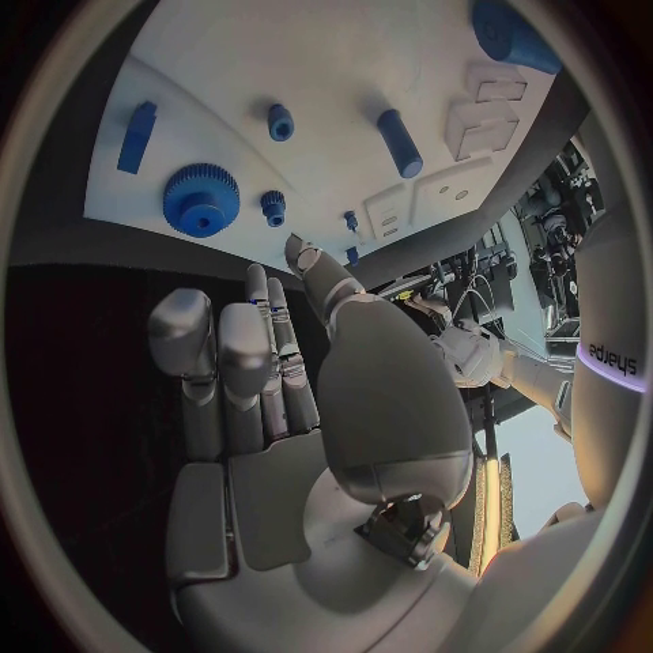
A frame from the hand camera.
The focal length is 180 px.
| camera proximity the gear at (202,200) vs point (427,182) | The gear at (202,200). |
| point (378,140) camera depth | 4.2in. |
| point (472,236) depth value | 16.0in. |
| point (402,260) z-depth | 18.5in. |
| point (189,253)/point (176,187) farther from lens | Point (189,253). |
| straight-line distance the gear at (202,200) to point (391,189) | 7.4in. |
| Distance (point (427,182), point (402,260)) | 12.6in. |
